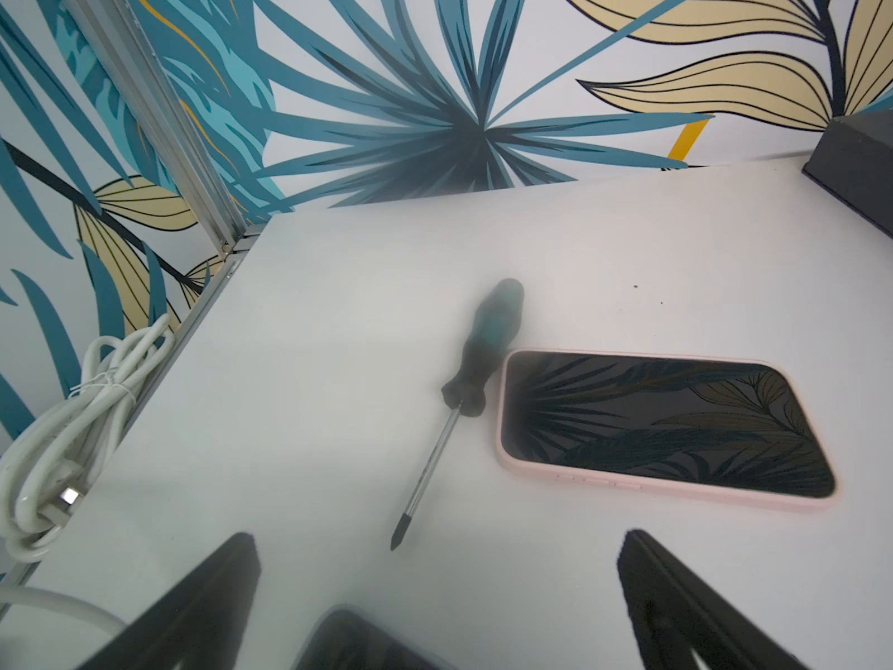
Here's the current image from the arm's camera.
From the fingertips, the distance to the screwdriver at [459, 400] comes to 12.2 centimetres.
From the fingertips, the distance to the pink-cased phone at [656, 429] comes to 14.8 centimetres.
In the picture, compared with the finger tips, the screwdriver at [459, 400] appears higher.
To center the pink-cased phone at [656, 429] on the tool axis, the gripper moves 11.2 centimetres right and 3.9 centimetres down.
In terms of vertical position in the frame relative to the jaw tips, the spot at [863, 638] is further down.
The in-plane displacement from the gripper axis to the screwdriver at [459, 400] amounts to 1.3 centimetres right and 4.2 centimetres down.
